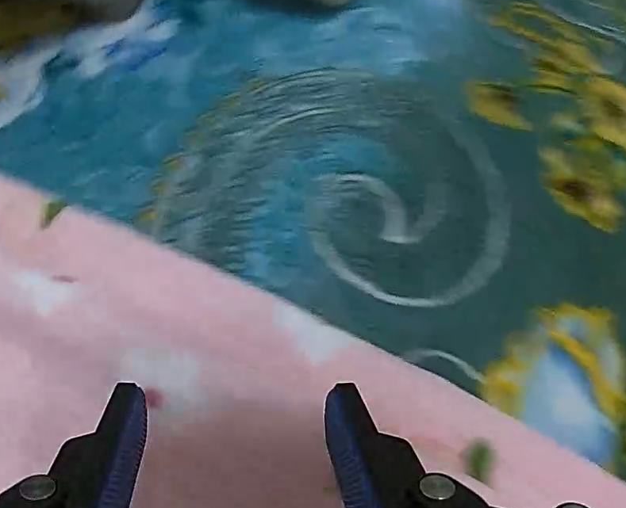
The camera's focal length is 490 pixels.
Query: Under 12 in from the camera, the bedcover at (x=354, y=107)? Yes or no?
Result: yes
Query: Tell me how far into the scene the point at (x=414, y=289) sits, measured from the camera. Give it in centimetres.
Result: The point at (x=414, y=289) sits about 18.4 cm away.
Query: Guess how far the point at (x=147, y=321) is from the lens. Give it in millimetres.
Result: About 169 mm from the camera.
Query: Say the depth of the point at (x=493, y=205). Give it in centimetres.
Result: I'd say 19.3 cm.
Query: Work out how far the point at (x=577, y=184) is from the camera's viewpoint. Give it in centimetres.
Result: Roughly 19.2 cm from the viewpoint.
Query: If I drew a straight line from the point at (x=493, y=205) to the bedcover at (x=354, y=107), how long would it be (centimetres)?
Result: ~7.7 cm
